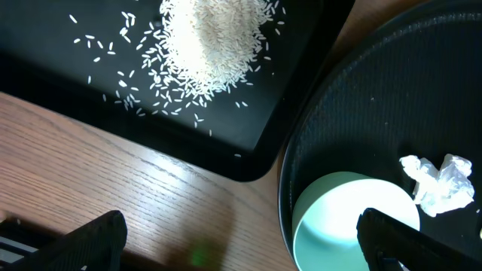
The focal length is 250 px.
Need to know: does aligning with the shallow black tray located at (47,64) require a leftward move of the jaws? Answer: yes
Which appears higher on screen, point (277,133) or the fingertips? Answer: point (277,133)
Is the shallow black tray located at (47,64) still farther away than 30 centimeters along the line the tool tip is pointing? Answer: no
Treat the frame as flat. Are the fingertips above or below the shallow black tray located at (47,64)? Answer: below
